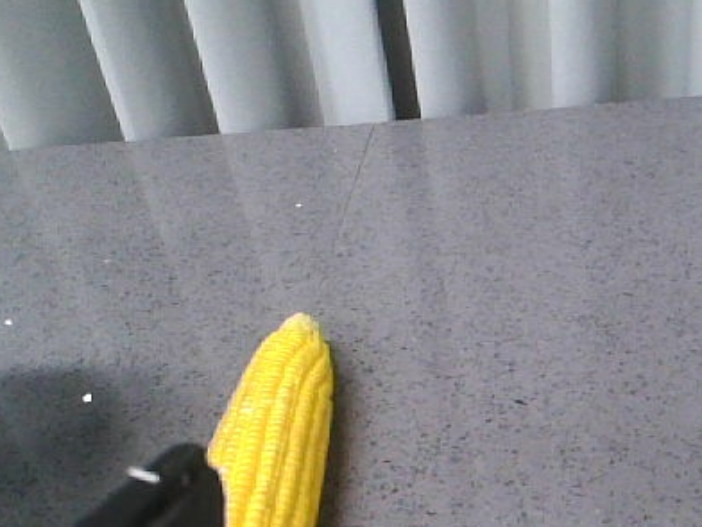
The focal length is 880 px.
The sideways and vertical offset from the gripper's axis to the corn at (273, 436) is 8 cm to the left and 13 cm down.
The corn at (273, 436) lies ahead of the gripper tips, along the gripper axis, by 22 cm.
